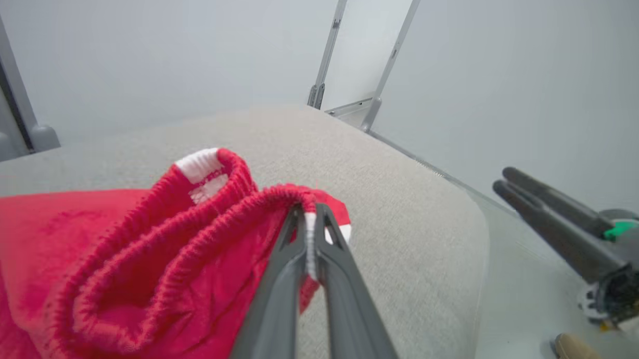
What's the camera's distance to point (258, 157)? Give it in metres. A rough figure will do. roughly 0.35 metres
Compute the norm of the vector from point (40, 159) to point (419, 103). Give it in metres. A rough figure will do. roughly 1.09 metres
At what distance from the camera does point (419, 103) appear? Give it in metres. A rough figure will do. roughly 1.04 metres
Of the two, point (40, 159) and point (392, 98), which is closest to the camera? point (40, 159)
